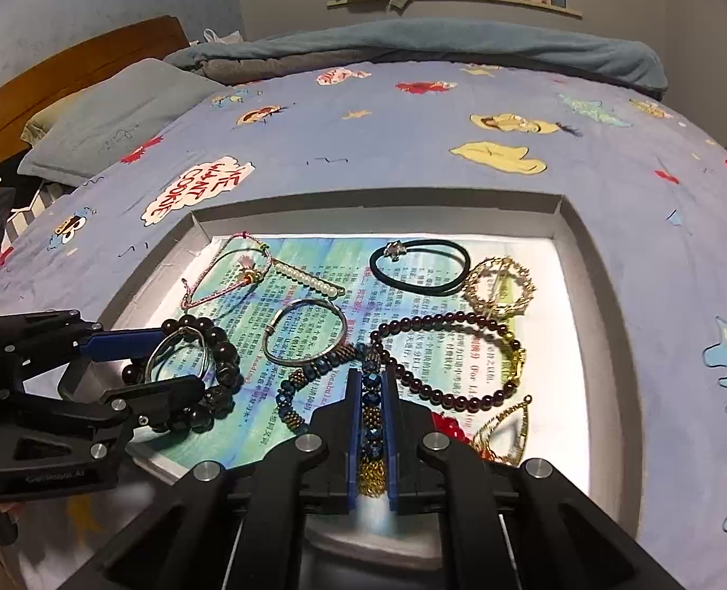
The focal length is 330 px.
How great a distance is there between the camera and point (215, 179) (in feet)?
1.21

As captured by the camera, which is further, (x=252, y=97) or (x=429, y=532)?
(x=252, y=97)

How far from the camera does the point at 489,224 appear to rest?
194 mm

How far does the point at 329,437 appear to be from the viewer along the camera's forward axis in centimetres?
8.2

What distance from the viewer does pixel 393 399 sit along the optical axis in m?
0.10

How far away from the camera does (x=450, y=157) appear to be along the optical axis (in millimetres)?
298

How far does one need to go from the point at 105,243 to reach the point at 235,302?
0.926 feet

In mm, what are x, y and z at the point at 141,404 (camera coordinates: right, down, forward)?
(-99, 48, 115)

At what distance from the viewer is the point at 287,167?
0.35 meters

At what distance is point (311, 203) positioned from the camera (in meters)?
0.22

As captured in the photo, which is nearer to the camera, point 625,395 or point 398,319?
point 625,395

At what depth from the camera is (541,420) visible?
0.12m

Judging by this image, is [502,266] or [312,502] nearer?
[312,502]

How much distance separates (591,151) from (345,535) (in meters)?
0.43

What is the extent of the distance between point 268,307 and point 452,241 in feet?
0.40

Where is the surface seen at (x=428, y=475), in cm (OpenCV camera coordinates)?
(1.6, 4.4, 6.9)

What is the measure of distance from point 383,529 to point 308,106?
0.64 metres
